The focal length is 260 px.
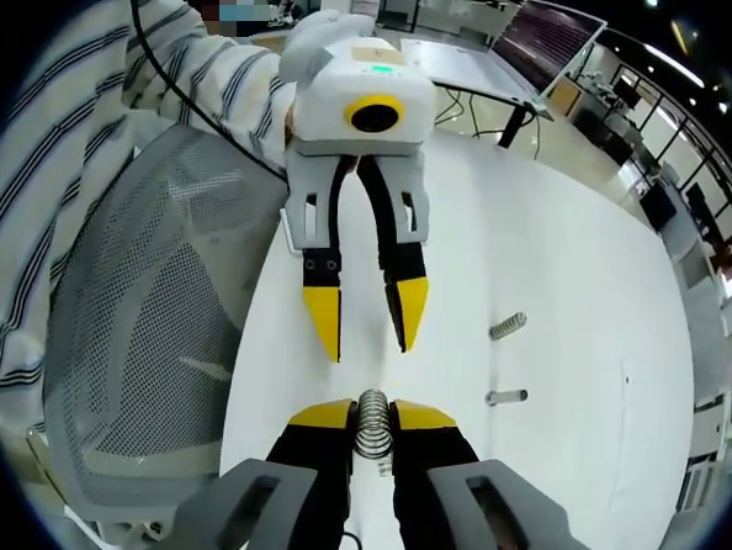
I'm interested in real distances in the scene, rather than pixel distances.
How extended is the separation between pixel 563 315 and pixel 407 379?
0.825 ft

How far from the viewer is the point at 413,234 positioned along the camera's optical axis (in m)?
0.158

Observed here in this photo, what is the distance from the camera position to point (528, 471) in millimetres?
192

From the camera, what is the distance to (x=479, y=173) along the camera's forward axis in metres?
0.408

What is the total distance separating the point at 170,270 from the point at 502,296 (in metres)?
0.377

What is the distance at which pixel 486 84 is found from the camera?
32.7cm

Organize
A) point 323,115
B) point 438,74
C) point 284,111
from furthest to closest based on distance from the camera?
point 438,74 > point 284,111 > point 323,115

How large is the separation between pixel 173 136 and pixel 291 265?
0.206 meters

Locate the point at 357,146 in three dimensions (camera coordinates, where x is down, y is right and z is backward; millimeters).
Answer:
(-75, -5, -138)

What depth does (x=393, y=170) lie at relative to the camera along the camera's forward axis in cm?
15.5

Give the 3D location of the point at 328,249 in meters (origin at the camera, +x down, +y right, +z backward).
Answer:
(-0.015, -0.021, -0.148)

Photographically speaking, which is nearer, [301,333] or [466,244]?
[301,333]

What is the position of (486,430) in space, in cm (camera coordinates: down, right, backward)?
(16.3, 12.8, -21.8)

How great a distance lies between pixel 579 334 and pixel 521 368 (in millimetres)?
133

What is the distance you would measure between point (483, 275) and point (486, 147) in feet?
1.071

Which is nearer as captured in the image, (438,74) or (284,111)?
(284,111)

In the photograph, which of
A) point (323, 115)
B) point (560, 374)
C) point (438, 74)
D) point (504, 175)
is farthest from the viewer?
point (504, 175)

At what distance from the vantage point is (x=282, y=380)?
0.759 ft

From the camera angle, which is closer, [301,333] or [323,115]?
[323,115]

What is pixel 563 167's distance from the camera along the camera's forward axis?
1862 mm

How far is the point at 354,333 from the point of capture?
0.854 ft

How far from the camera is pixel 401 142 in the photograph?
0.135 meters

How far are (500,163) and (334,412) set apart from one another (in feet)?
1.724
